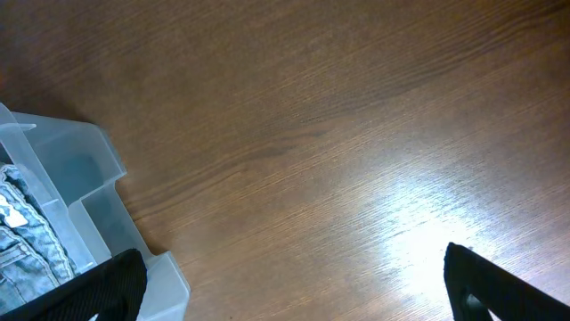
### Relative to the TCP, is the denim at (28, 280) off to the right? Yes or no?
No.

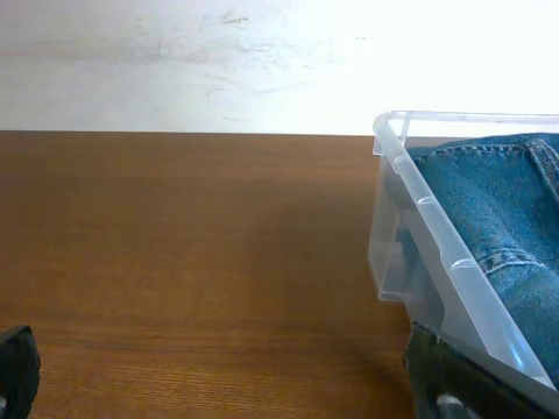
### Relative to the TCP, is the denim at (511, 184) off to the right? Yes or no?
Yes.

